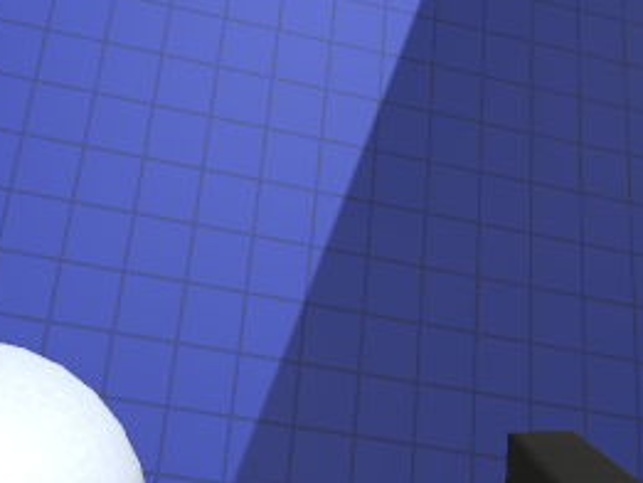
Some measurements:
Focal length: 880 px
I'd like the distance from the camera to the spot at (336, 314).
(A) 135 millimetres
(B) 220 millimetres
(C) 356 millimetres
A

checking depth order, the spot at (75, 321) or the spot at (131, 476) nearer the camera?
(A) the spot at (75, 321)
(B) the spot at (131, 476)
B

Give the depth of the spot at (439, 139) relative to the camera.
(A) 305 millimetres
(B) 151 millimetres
B

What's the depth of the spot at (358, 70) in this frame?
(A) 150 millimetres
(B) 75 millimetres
A

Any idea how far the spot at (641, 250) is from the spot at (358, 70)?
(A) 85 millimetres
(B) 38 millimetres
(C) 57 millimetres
C

